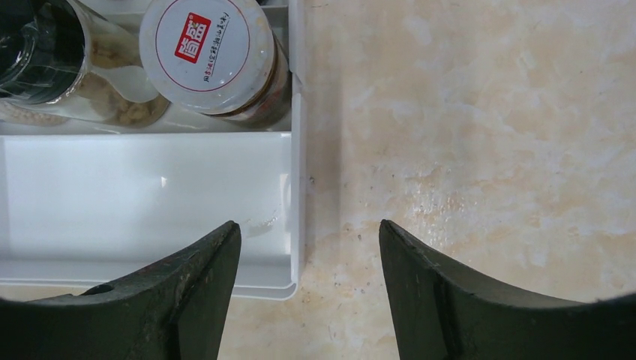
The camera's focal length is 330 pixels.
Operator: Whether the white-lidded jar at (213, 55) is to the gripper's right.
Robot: no
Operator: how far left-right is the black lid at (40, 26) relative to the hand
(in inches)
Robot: 4.6 to the left
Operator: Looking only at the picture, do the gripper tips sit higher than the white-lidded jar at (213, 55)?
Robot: no
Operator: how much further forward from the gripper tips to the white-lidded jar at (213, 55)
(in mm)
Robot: 58
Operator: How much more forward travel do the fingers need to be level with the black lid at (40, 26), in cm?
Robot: 6.2
